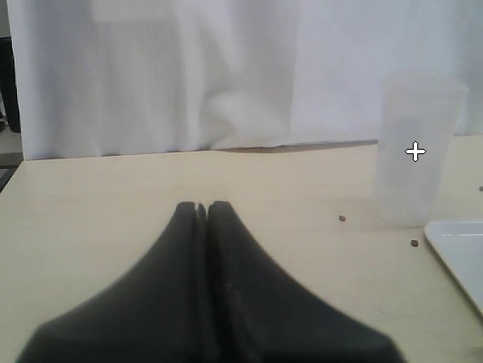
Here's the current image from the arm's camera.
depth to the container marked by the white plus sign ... 46.5 cm.
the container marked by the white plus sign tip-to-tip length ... 18.4 cm.
